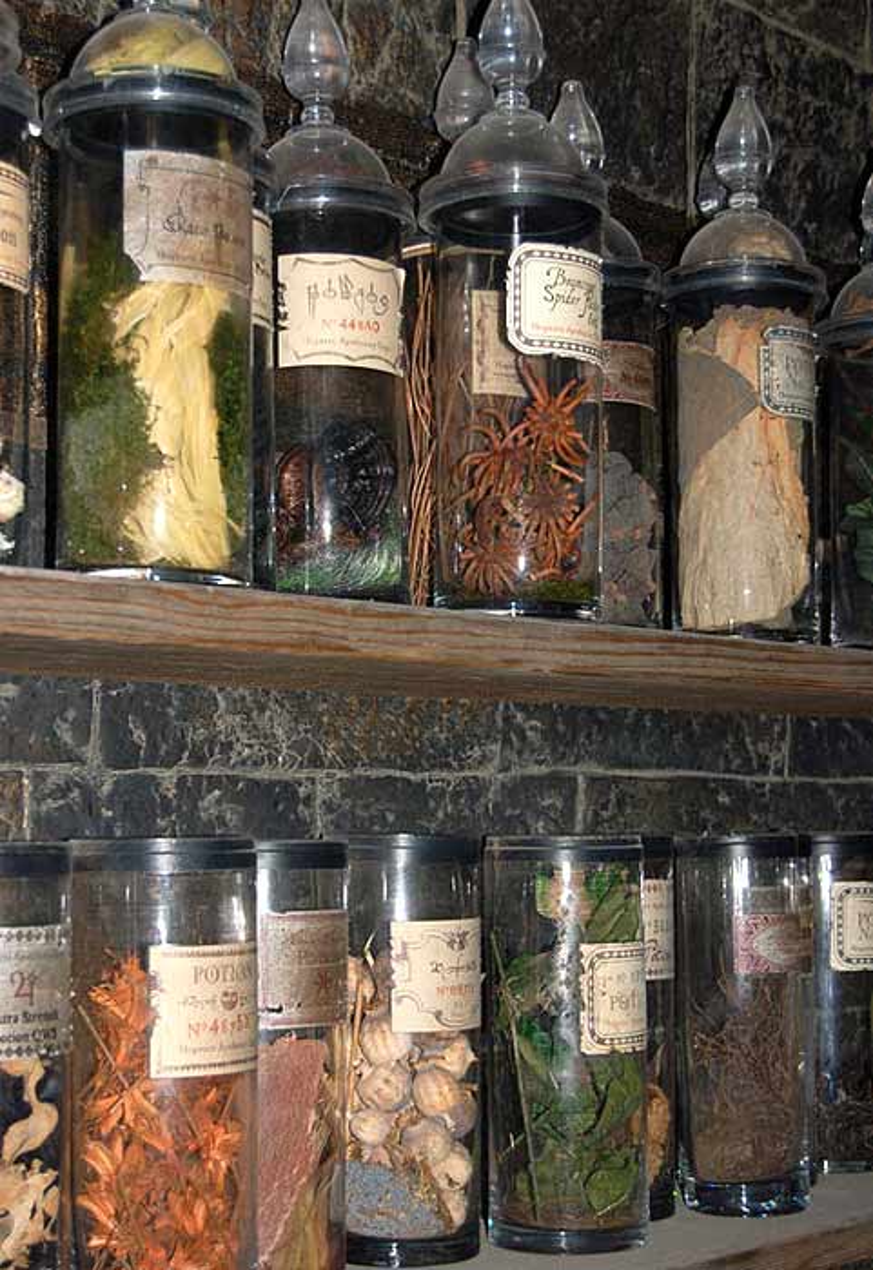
What would the glass jar with teardrop stopper located at x=743, y=407 measure tip to tip, in metres? 0.36
Next: overall length of the pointed glass stopper located at x=743, y=151. [metres] 0.09
Would a 0.08 m slot accommodate the pointed glass stopper located at x=743, y=151 widthwise? yes
Ignore everything else; how wide is the glass jar with teardrop stopper located at x=743, y=407, in metres? 0.09
gripper aperture needed for the gold-trimmed label located at x=204, y=1009, in metres? 0.07
What does the aged paper label located at x=187, y=220 measure across, in metres? 0.08
